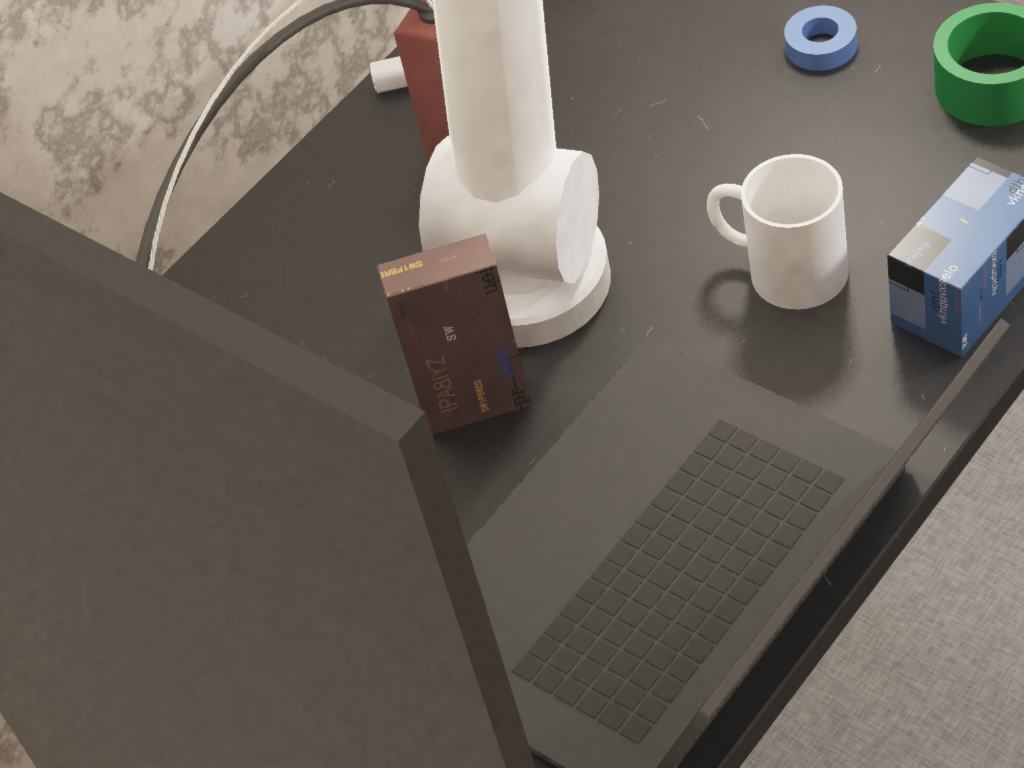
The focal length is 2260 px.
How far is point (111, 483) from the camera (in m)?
1.342
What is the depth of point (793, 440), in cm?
169.8
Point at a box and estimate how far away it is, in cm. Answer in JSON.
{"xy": [961, 259], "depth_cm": 169.5}
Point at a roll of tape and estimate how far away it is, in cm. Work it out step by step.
Pixel: (825, 50)
Edge pixels: (785, 38), (856, 38)
Size in the image = 856 − 785 = 71 px
Actual size ≈ 6.1 cm
Distance from the camera = focal length × actual size ÷ size in the image = 2260 × 6.1 ÷ 71 = 194.2 cm
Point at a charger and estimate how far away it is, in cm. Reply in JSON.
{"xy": [388, 75], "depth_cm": 202.0}
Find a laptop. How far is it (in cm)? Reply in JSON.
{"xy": [670, 551], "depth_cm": 165.1}
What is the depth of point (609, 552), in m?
1.661
